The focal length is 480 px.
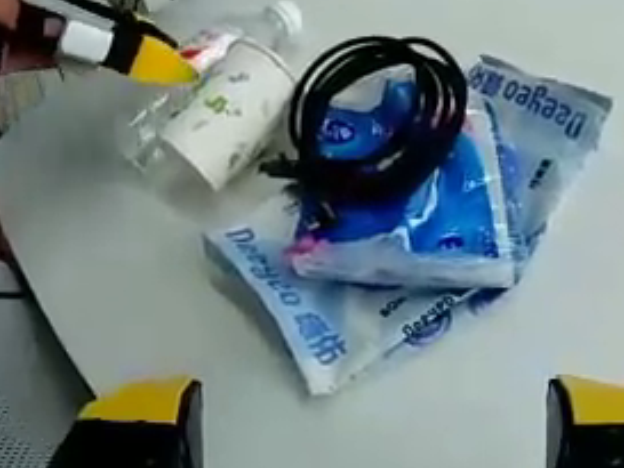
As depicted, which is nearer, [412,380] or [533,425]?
[533,425]

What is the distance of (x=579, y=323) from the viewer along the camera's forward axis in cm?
18.8

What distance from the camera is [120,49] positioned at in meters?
0.27

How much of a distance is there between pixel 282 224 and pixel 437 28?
21.5 cm

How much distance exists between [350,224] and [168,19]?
41.2cm

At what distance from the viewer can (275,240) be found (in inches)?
9.85

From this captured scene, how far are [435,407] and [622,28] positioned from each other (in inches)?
12.30

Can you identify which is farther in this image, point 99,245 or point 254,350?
point 99,245

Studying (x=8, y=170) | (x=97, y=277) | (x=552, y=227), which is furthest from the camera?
(x=8, y=170)

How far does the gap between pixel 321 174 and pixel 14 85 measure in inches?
69.55

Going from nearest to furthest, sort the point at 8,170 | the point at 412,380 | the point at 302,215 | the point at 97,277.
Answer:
the point at 412,380 < the point at 302,215 < the point at 97,277 < the point at 8,170

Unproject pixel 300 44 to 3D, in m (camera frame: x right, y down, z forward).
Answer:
(-0.012, -0.160, 0.386)

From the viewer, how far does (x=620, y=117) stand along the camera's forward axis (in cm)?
24.4

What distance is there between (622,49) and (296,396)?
31.6 centimetres

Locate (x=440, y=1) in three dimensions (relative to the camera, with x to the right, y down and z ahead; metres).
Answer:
(0.109, -0.201, 0.373)

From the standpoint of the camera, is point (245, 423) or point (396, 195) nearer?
point (245, 423)

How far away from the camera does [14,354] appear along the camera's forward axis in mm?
256

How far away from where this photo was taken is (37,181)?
37.9cm

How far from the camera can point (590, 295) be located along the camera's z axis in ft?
0.63

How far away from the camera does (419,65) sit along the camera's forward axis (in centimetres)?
24.8

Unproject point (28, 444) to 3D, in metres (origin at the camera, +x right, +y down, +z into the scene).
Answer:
(-0.152, 0.117, 0.209)

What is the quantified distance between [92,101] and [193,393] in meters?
0.42

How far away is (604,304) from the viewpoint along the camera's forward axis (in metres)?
0.19
